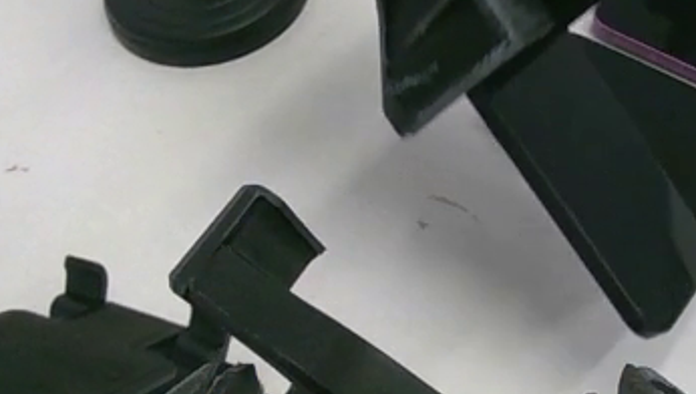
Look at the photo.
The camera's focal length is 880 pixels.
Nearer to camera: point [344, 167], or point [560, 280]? Point [560, 280].
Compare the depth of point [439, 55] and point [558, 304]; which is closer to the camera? Point [439, 55].
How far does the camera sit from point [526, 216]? 39.0 cm.
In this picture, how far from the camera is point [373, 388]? 12.6 cm.
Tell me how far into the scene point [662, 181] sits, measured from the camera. 32.4 cm.
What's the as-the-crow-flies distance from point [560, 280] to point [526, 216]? 3.7 cm.
